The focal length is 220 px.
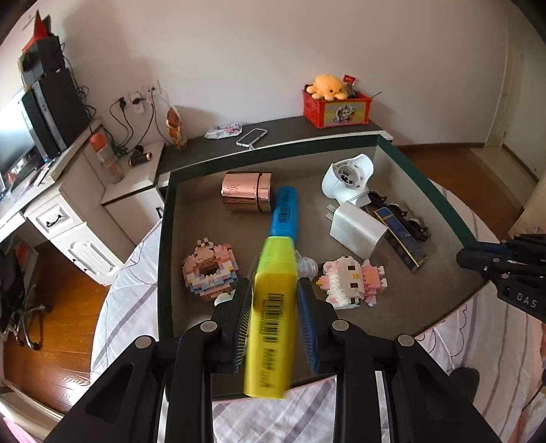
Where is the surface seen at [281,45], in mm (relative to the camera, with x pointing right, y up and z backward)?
(44, 890, -842)

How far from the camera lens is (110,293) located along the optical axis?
198mm

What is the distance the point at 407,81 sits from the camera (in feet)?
3.58

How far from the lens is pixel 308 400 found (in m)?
0.13

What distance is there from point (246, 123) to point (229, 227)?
3.447 ft

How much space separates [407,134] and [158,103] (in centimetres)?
177.9

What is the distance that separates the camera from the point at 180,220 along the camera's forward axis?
22.5cm

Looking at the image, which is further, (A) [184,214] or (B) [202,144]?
(B) [202,144]

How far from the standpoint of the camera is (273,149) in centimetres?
24.9

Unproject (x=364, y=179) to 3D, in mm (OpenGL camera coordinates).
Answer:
(101, 47, -226)

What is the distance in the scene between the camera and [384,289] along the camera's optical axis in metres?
0.16

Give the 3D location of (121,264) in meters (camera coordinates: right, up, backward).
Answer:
(-0.740, -0.205, -0.871)

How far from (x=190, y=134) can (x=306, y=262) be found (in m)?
1.14

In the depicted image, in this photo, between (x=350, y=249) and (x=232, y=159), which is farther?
(x=232, y=159)

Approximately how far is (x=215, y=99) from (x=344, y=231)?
1070mm

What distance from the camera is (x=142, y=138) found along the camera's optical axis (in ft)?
3.19

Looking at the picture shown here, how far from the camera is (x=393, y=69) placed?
40.20 inches

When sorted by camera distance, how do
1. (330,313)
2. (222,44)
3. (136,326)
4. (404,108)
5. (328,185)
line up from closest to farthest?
(330,313)
(136,326)
(328,185)
(222,44)
(404,108)

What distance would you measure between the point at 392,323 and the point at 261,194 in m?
0.18

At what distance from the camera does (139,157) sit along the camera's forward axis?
2.905 feet

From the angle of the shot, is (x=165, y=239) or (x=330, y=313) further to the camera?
(x=165, y=239)

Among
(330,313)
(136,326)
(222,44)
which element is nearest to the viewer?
(330,313)

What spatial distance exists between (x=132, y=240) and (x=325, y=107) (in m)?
1.20
